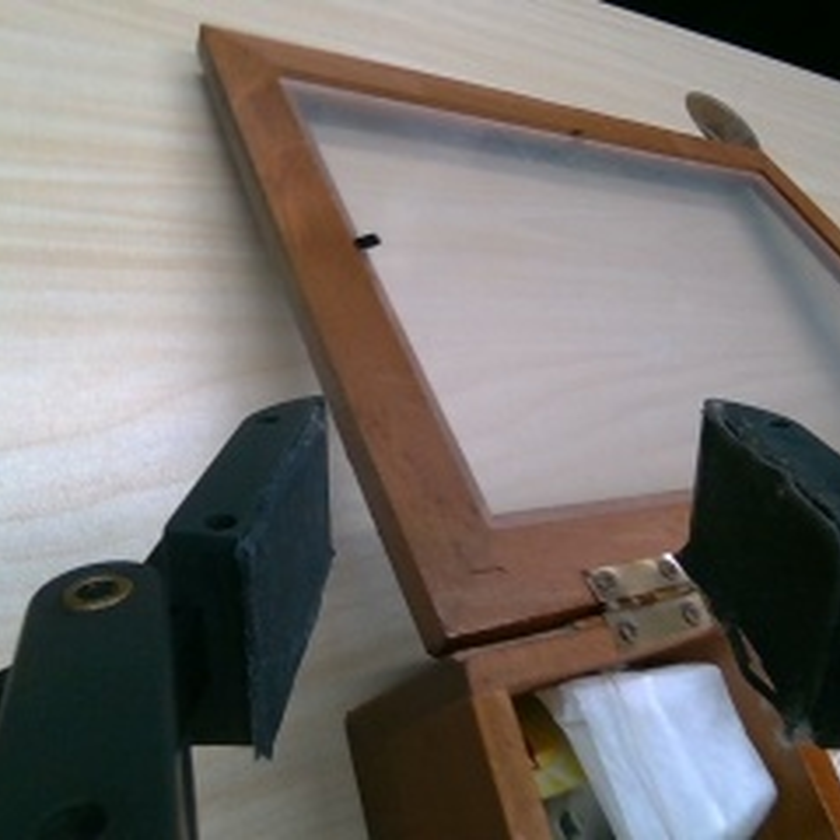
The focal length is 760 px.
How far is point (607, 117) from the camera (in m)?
0.30
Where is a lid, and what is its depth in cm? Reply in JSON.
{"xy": [572, 271], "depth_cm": 26.4}
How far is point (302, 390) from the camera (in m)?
0.19
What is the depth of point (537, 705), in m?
0.13
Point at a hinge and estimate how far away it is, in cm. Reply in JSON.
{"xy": [645, 589], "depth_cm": 13.9}
